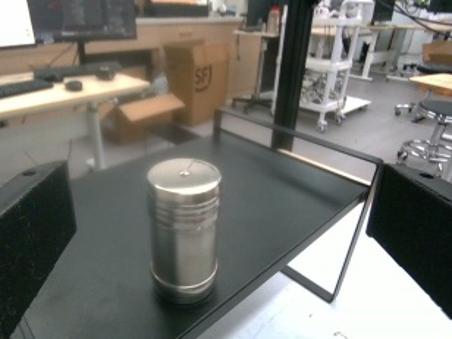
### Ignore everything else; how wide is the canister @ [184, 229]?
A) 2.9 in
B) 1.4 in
B

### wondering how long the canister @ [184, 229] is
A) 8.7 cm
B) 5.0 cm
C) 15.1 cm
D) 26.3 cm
A

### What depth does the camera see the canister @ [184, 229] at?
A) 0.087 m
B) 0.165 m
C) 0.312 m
B

